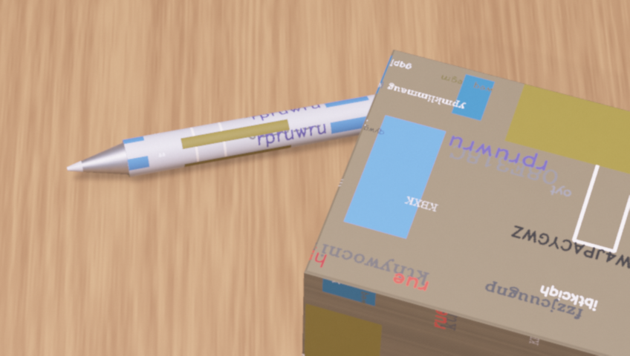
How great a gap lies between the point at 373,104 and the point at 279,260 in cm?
7.1

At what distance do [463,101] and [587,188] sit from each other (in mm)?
54

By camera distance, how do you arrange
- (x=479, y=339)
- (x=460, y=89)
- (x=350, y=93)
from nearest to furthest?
(x=479, y=339)
(x=460, y=89)
(x=350, y=93)

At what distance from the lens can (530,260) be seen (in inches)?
28.83

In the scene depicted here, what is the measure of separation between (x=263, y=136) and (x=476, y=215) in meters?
0.109

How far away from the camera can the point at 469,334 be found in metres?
0.726

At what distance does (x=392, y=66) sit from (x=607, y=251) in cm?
10.2

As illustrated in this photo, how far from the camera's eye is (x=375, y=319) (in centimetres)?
73.7

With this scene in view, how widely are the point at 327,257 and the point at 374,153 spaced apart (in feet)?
0.147

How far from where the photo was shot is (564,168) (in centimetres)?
75.4

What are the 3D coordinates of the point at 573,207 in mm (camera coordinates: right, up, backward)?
(85, -10, -745)

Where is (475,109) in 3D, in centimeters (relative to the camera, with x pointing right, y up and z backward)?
(5.4, 2.3, -76.9)

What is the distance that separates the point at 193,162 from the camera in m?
0.819

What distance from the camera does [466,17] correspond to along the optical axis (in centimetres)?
87.1

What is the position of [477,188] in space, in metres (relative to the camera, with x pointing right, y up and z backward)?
(0.054, -0.004, -0.749)

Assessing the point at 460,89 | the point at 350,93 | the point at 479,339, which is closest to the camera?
the point at 479,339

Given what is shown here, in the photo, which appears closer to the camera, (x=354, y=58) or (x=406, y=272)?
(x=406, y=272)

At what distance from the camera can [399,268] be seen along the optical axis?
2.394 ft

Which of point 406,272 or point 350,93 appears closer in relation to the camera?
point 406,272

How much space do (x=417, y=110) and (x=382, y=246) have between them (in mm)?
57

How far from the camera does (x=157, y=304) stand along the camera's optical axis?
0.791m

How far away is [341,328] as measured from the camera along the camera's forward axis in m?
0.748

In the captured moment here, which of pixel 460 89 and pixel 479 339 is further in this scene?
pixel 460 89
